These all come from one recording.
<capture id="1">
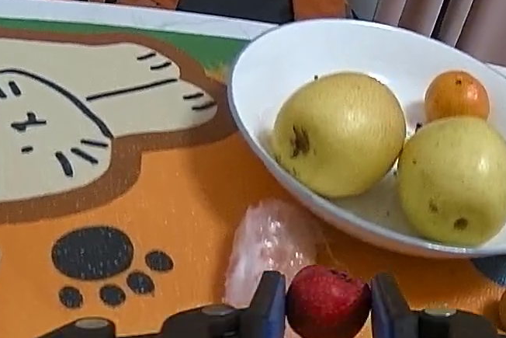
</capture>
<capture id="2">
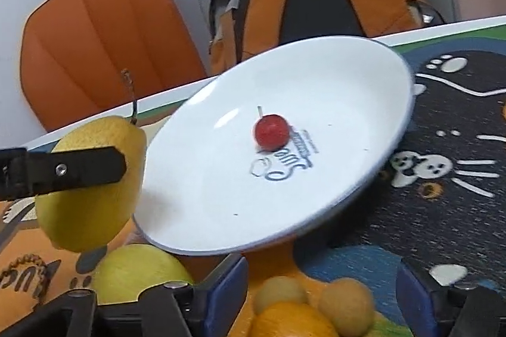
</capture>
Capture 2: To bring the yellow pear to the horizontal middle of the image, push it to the right.
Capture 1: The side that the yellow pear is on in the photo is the right.
